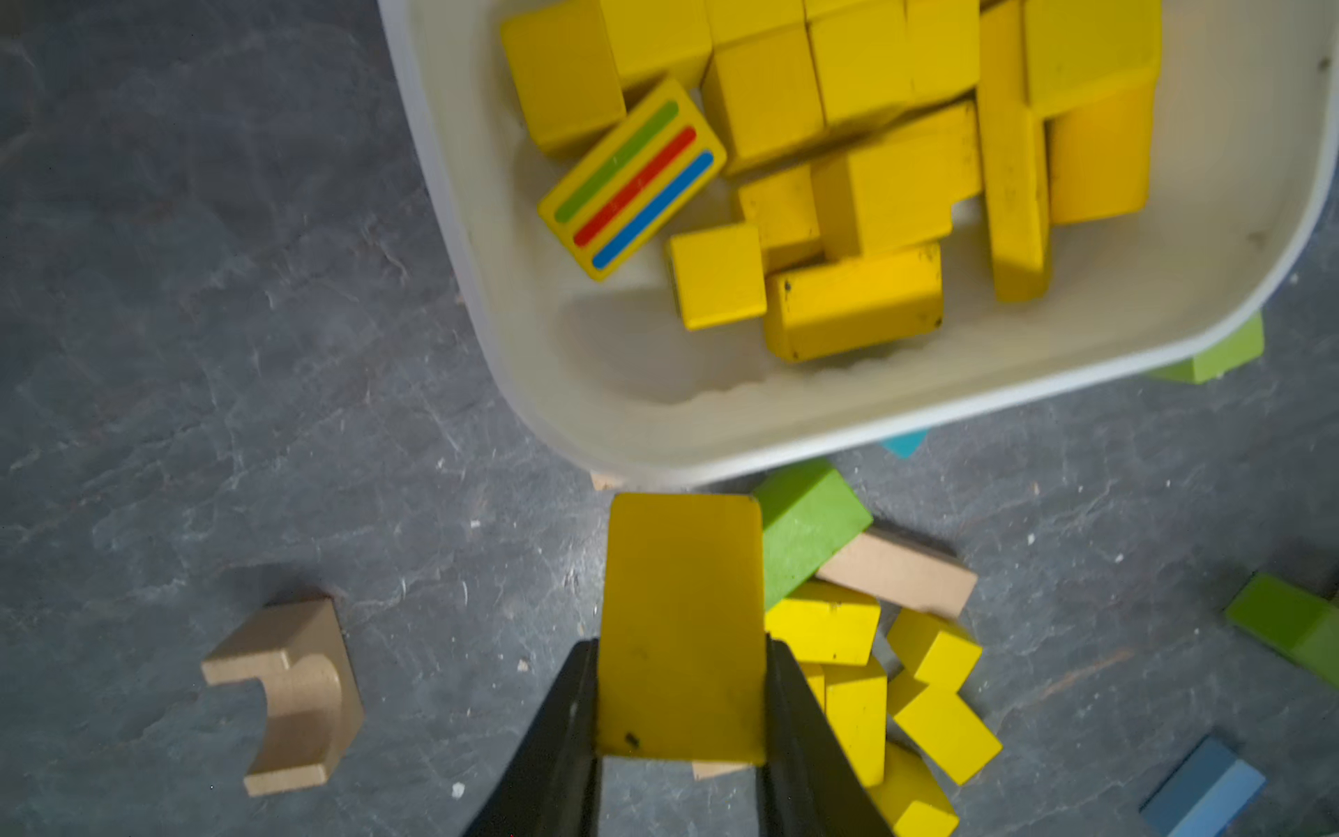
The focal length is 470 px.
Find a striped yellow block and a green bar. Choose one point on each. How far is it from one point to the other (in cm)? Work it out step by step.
Striped yellow block: at (657, 158), depth ≈ 14.4 cm
Green bar: at (662, 117), depth ≈ 14.2 cm
Offset in the image plane ≈ 1.0 cm
Depth offset = 14.4 − 14.2 = 0.2 cm
Total distance = √(offset in the image plane² + depth offset²) = √(1.0² + 0.2²) = 1.0 cm
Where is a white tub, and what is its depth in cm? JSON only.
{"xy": [1215, 245], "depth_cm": 14.9}
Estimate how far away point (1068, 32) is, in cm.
13.9
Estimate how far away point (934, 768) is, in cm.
25.2
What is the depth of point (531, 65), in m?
0.134
